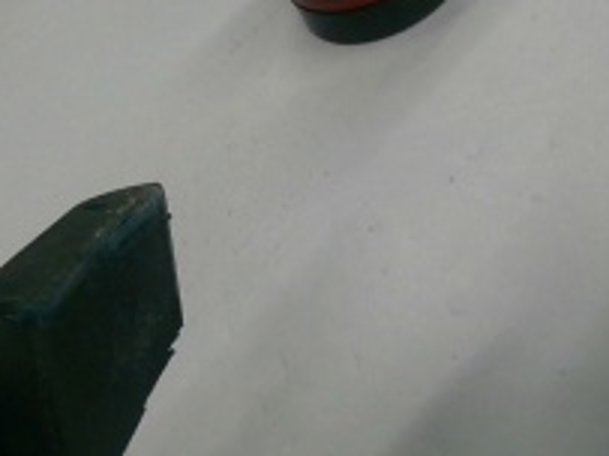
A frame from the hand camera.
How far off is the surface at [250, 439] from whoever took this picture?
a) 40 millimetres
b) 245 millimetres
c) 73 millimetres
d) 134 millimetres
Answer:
d
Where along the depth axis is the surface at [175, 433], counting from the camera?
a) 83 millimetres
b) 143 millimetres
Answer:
b
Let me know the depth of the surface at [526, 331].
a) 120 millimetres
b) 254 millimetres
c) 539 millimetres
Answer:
a
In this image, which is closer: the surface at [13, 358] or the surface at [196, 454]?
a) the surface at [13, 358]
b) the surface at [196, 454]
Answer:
a
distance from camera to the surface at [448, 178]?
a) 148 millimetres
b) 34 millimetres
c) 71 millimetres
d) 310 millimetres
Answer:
a
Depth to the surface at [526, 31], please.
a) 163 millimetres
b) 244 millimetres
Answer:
a
